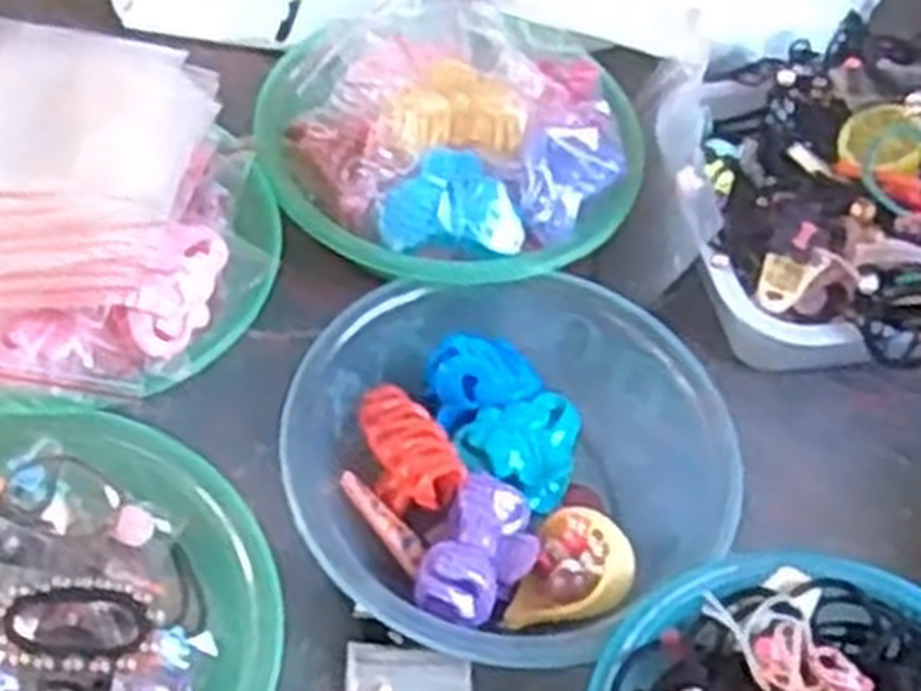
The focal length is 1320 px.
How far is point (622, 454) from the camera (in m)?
0.692
